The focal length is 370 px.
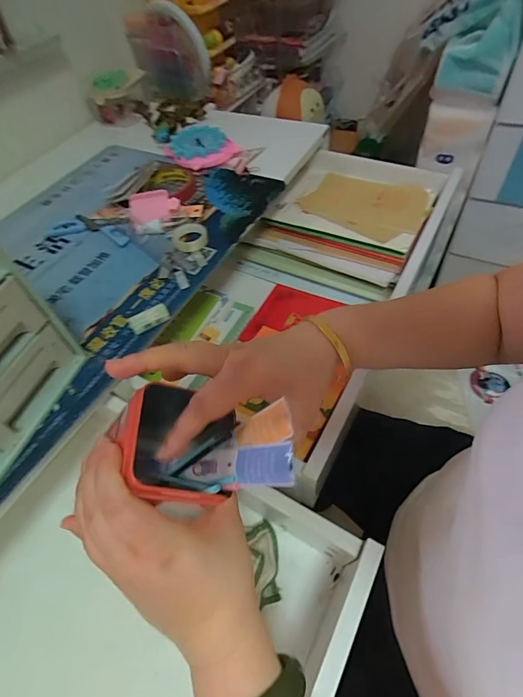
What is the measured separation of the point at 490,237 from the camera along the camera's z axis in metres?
0.92

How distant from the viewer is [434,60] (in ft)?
2.72

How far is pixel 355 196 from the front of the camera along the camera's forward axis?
2.155ft

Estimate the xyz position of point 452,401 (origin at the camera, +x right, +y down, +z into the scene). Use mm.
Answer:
(322, 90, 631)

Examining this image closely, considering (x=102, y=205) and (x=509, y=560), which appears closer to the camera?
(x=509, y=560)

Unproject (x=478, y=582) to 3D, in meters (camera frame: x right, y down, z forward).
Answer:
(0.120, 0.129, 0.207)

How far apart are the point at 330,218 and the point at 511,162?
0.48 meters

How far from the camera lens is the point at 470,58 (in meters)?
0.70

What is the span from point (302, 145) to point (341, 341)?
616 millimetres

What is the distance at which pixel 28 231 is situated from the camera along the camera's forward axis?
577 millimetres

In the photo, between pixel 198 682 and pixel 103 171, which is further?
pixel 103 171

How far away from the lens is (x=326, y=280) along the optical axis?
2.006ft

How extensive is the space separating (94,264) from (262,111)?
72.2 centimetres

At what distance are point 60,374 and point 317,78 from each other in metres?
1.10

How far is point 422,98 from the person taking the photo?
91.5 cm

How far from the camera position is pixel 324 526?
351 millimetres

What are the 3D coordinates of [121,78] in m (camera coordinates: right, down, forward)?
(-0.279, -0.539, 0.748)

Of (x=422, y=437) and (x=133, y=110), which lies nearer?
(x=422, y=437)

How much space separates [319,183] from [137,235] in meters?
0.36

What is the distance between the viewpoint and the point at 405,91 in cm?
91.9

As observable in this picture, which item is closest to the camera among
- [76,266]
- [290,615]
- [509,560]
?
[509,560]

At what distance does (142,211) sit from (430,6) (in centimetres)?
82.5

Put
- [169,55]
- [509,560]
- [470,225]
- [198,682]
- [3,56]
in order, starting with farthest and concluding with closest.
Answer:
[470,225] > [169,55] > [3,56] > [198,682] > [509,560]
